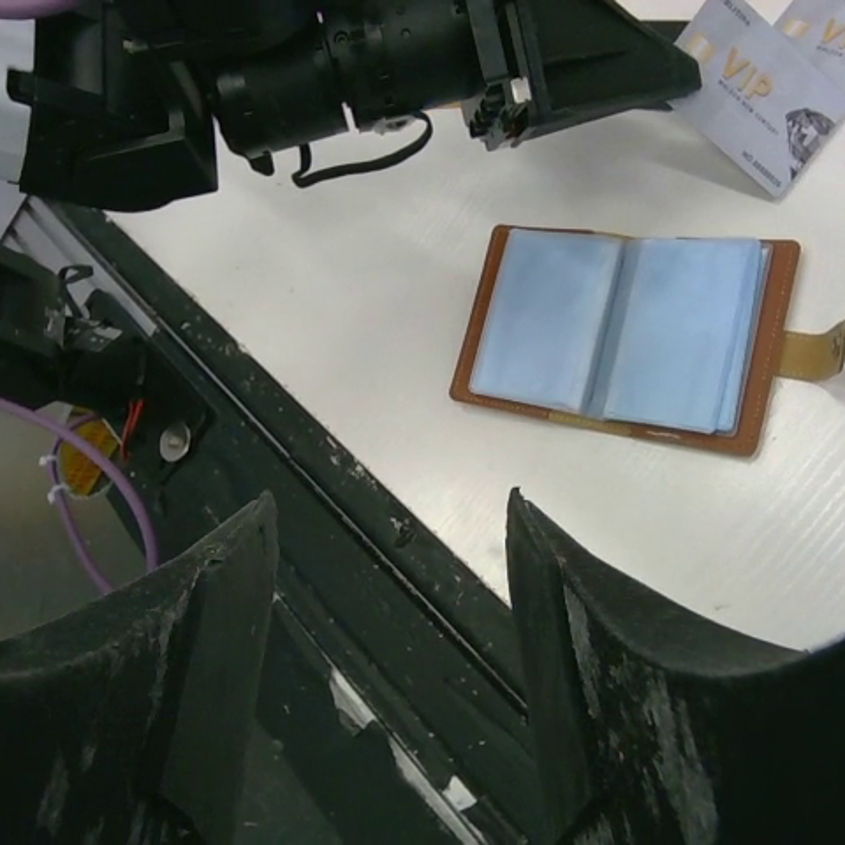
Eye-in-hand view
I need to move sideways to line up with the card holder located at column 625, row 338, and the move is 11.0 centimetres right.
In this image, the pale card sits on the gripper's right.
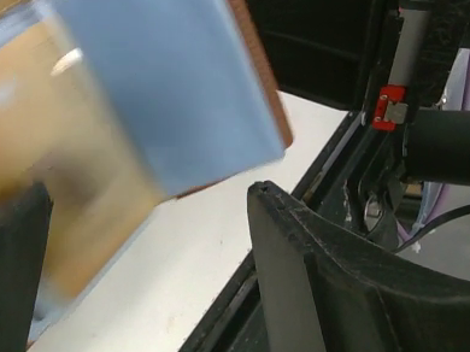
I need to move sideways to line up with the tan-gold credit card located at column 23, row 116, and the move is 4.0 centimetres left.
